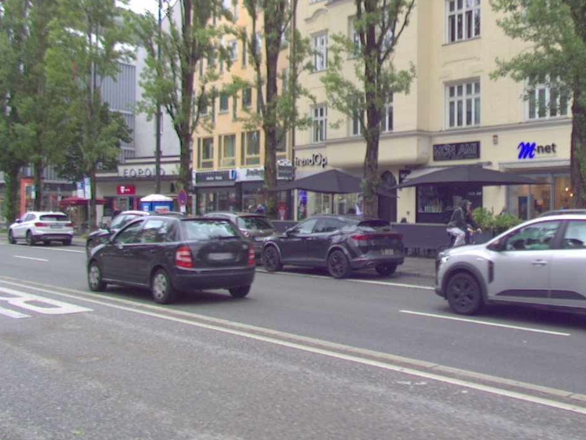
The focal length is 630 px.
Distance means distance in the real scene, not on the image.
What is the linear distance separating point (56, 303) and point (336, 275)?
6.55 metres

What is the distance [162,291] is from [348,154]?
2058cm

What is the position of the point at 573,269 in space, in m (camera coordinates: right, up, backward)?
(3.65, -0.64, -7.72)

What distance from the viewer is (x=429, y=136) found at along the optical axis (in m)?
27.0

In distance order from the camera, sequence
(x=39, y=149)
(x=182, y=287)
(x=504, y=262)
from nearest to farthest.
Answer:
1. (x=504, y=262)
2. (x=182, y=287)
3. (x=39, y=149)

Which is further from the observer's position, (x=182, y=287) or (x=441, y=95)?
(x=441, y=95)

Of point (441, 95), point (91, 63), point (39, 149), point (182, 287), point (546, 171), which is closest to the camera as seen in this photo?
point (182, 287)

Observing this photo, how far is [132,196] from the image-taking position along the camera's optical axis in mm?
54873

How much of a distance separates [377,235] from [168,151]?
44.7 m

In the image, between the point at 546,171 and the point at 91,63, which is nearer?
the point at 546,171

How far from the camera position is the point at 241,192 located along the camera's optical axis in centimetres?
3922

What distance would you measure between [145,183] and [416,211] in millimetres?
29547

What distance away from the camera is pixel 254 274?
1002 centimetres

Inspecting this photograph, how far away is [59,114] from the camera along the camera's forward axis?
151ft

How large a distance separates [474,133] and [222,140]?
1940cm

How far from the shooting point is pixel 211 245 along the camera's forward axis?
980 cm

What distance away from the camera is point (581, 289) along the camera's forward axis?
25.0 feet

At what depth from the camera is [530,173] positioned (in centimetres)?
2336

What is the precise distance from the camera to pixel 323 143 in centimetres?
3129

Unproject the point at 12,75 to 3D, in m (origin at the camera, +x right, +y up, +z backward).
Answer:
(-18.24, 9.44, -45.35)

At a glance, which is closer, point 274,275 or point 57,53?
point 274,275

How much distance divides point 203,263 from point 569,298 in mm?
5268

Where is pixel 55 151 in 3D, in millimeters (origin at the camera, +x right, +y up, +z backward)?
(-16088, 4663, -47101)
